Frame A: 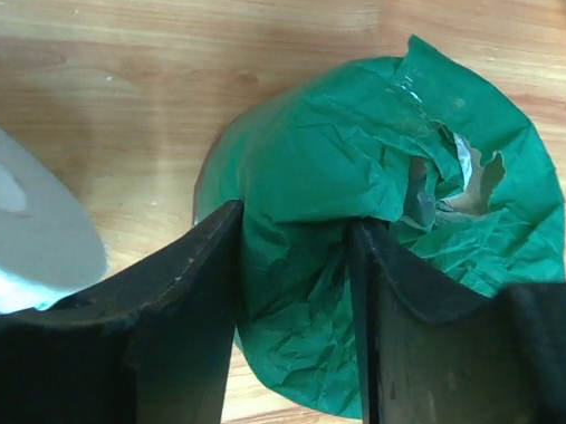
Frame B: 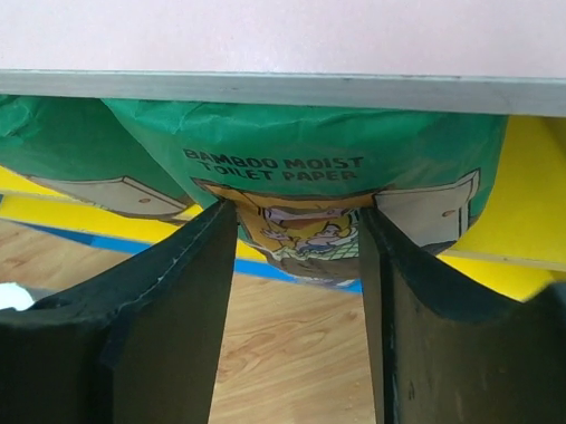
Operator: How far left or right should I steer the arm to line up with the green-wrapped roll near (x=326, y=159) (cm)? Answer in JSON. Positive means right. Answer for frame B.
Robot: {"right_cm": 0.9}
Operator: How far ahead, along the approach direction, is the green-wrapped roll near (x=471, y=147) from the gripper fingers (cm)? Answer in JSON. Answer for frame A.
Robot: {"result_cm": 1.7}
